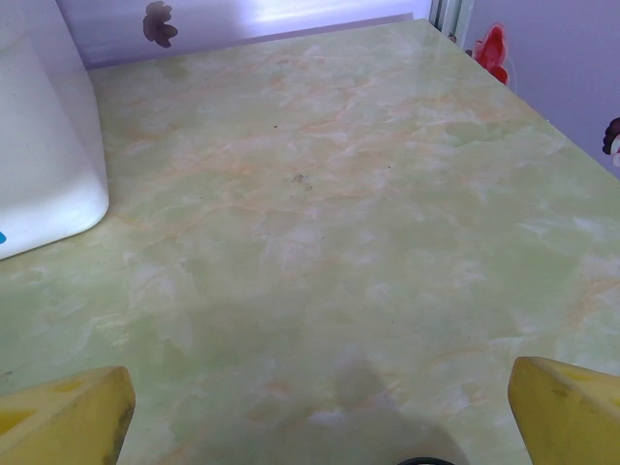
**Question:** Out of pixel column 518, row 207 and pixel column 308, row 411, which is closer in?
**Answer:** pixel column 308, row 411

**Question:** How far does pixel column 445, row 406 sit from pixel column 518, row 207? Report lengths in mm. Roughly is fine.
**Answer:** around 129 mm

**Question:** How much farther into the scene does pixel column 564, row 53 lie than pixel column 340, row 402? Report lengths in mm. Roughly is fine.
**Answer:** around 168 mm

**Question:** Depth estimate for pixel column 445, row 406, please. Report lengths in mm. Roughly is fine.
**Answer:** around 150 mm

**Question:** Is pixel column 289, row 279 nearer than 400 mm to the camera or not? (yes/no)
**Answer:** yes

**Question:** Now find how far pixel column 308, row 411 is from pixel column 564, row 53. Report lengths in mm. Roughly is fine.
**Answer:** around 357 mm

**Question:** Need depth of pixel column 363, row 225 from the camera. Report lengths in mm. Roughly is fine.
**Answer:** around 216 mm

